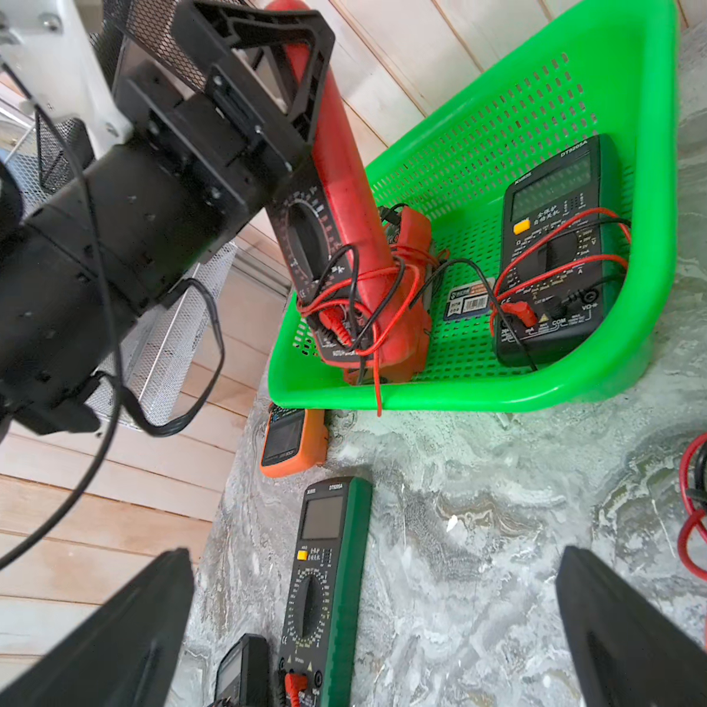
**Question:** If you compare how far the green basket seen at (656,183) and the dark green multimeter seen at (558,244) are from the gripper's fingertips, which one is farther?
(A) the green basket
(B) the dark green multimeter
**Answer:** B

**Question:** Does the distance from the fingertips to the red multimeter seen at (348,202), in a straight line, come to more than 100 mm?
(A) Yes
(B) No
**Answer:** A

